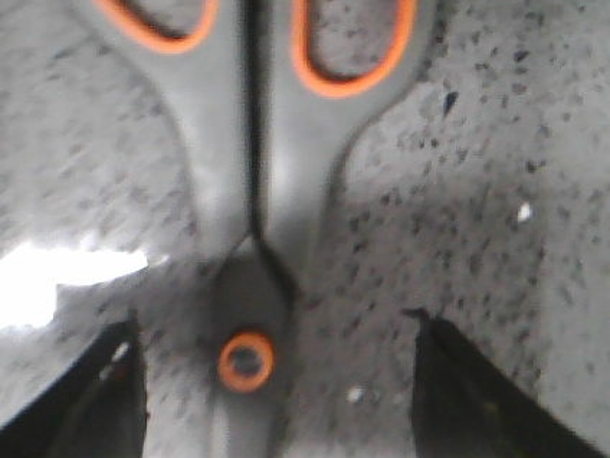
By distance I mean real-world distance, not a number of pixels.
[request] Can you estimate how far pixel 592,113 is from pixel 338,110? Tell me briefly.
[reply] The estimated distance from pixel 592,113 to pixel 338,110 is 5.5 centimetres.
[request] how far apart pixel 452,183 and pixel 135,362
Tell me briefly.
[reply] As the crow flies, pixel 452,183 to pixel 135,362 is 8.2 centimetres.
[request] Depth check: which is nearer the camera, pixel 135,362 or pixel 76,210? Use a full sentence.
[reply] Of pixel 135,362 and pixel 76,210, the one in front from the camera's view is pixel 135,362.
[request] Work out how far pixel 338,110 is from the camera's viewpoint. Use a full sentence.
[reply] Relative to the camera, pixel 338,110 sits at a depth of 14.3 centimetres.
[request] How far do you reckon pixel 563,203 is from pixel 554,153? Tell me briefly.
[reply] distance from pixel 563,203 to pixel 554,153 is roughly 1.1 centimetres
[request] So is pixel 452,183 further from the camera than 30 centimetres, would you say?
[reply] Nope.
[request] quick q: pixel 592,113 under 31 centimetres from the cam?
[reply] Yep.
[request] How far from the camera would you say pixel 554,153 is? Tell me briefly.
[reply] The picture puts pixel 554,153 at a depth of 15.4 centimetres.
